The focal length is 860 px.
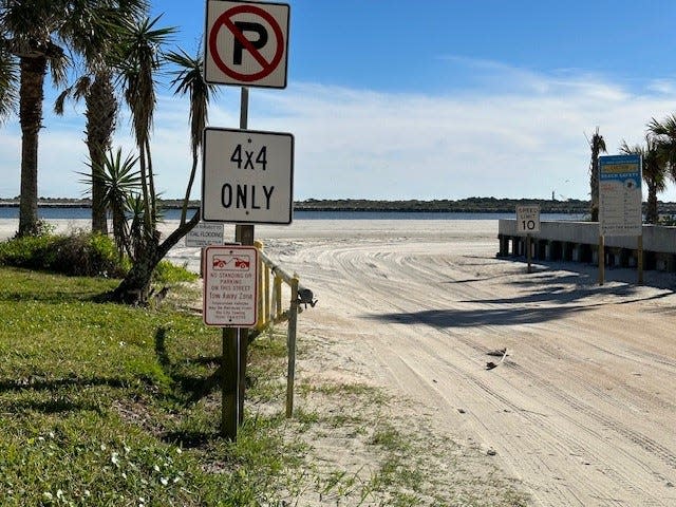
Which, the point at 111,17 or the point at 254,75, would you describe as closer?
the point at 254,75

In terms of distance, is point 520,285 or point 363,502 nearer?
point 363,502

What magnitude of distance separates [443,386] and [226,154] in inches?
154

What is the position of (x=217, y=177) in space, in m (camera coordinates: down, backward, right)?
(-0.50, -5.70, -0.80)

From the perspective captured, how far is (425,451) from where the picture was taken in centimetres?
607

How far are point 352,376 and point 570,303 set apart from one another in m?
9.28

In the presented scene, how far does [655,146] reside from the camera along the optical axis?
93.7 ft

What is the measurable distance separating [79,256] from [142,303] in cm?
561

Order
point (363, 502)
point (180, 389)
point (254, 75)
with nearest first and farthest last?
point (363, 502) < point (254, 75) < point (180, 389)

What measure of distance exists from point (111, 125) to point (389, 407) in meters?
16.6

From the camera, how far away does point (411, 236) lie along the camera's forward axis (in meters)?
52.6

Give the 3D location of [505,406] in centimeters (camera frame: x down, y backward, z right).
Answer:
(137, -771, 151)

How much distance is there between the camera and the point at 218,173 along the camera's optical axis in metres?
5.70

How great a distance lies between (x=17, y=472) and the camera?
4387 millimetres

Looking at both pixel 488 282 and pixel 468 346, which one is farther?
pixel 488 282

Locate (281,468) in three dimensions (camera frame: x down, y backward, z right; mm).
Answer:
(1354, -5402, -356)

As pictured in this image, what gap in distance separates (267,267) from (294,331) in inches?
121

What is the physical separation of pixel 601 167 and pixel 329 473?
16.8m

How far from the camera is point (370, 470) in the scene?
5.55m

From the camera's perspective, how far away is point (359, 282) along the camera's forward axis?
862 inches

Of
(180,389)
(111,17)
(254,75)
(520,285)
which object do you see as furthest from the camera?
(520,285)

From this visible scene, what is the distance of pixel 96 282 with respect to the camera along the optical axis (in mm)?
16547

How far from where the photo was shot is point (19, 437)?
4.98 meters
